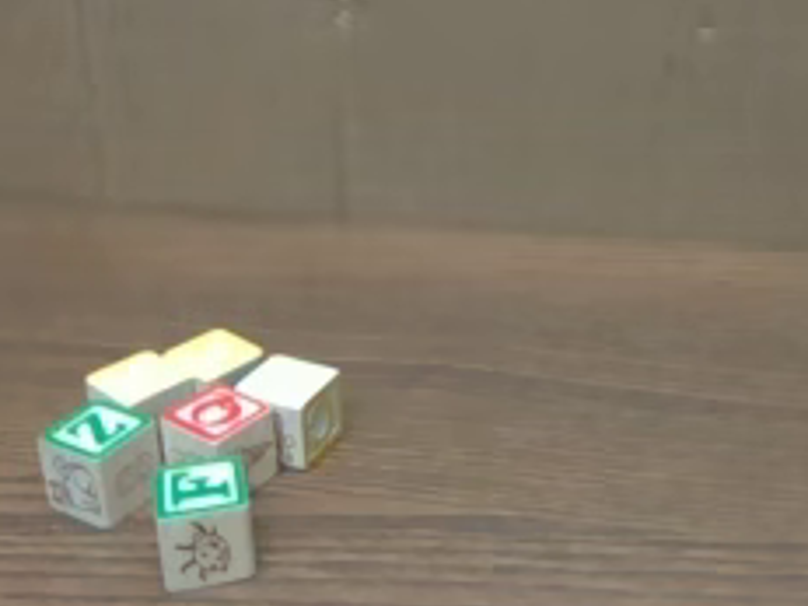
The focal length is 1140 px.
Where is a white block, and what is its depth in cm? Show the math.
Pixel: (99, 446)
Edge pixels: (77, 517), (113, 407)
Apparent size = sqrt((113 - 77)^2 + (517 - 407)^2) = 116 px
True size: about 4.1 cm
Distance = focal length * true size / apparent size = 1140 * 4.1 / 116 = 40.3 cm
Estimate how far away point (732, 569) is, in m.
0.389
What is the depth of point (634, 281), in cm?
59.5
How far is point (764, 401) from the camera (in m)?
0.486
